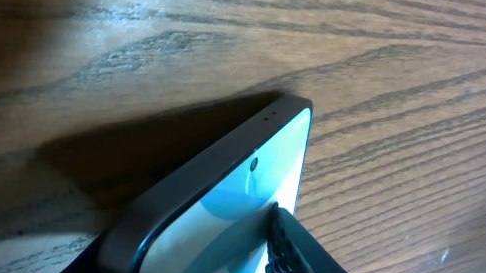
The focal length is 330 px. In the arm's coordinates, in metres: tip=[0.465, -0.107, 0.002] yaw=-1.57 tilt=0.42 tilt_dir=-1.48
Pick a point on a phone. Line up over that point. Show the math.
Phone: at (182, 244)
Going straight down, the gripper lands at: (194, 226)
Error right in the picture: about -0.011 m
Error up in the picture: about 0.014 m (as if seen from straight overhead; perspective puts the point's pixel below the landing spot)
Picture right, in the arm's axes = (cos(yaw), sin(yaw)) = (cos(-1.57), sin(-1.57)) = (0.001, -1.000)
Picture up, in the arm's axes = (-sin(yaw), cos(yaw)) = (1.000, 0.001)
Move = error right * picture right + error up * picture up = -0.011 * (0.001, -1.000) + 0.014 * (1.000, 0.001) = (0.014, 0.011) m
Goal = tip + move = (0.465, -0.107) + (0.014, 0.011) = (0.479, -0.096) m
Distance to move = sqrt(0.014^2 + 0.011^2) = 0.018 m
Lined up already (within 0.02 m)? 0.018 < 0.02, so yes
